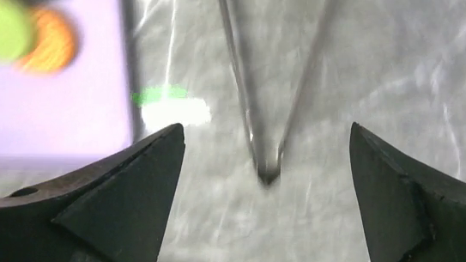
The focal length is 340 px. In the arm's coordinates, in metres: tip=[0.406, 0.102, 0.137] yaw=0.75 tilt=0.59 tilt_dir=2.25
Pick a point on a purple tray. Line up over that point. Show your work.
Purple tray: pixel (69, 118)
Going straight down, the gripper lands at: (264, 68)
Offset right in the picture ≈ -0.160 m
Offset up in the picture ≈ -0.038 m
Picture right, in the arm's axes = (cos(yaw), sin(yaw)) = (cos(0.75), sin(0.75)) = (0.732, 0.682)
Picture up, in the arm's axes = (-sin(yaw), cos(yaw)) = (-0.682, 0.732)
Move = offset right × picture right + offset up × picture up = -0.160 × (0.732, 0.682) + (-0.038) × (-0.682, 0.732) = (-0.091, -0.137) m
Target = tip + move = (0.406, 0.102) + (-0.091, -0.137) = (0.315, -0.035) m
Distance to move = √((-0.091)² + (-0.137)²) = 0.164 m
Lined up before moving (within 0.02 m)? 0.164 ≥ 0.02, so no
